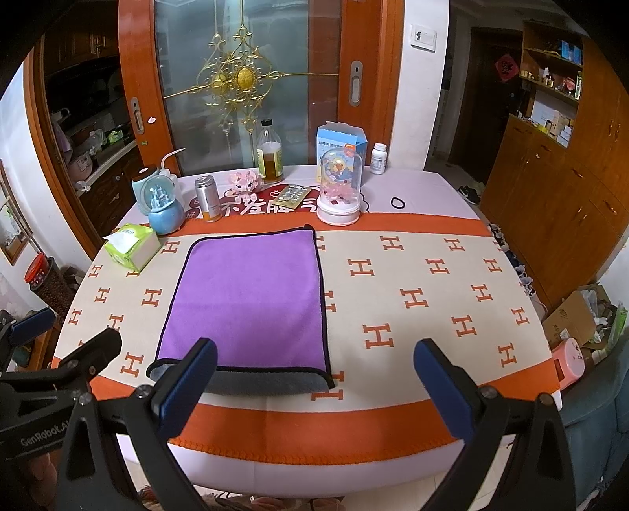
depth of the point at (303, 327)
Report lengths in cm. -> About 38.2 centimeters from the camera.
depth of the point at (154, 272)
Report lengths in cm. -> About 45.7 centimeters from the camera.
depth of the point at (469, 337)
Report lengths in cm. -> About 36.3 centimeters from the camera.
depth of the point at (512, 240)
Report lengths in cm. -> About 153.5 centimeters from the camera.
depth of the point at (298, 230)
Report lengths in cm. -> About 52.7 centimeters from the camera.
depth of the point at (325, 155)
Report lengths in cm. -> About 46.8 centimeters from the camera.
